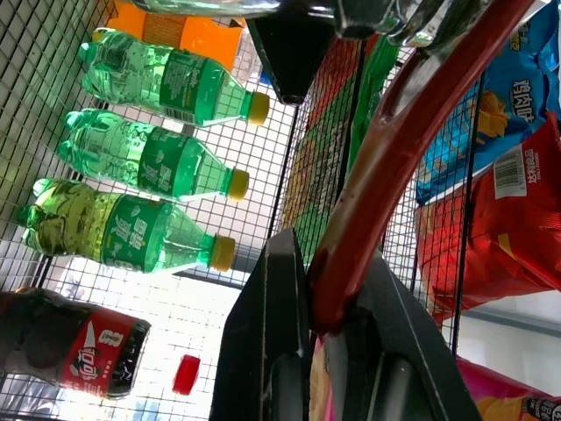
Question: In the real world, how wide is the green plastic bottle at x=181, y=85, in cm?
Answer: My estimate is 5.6 cm.

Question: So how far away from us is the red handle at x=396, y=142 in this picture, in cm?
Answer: Estimated at 5.7 cm.

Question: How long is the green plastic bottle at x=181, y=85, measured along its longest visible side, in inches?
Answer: 6.3 in end to end.

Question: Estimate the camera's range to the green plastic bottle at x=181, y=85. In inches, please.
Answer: Looks like 11.3 in.

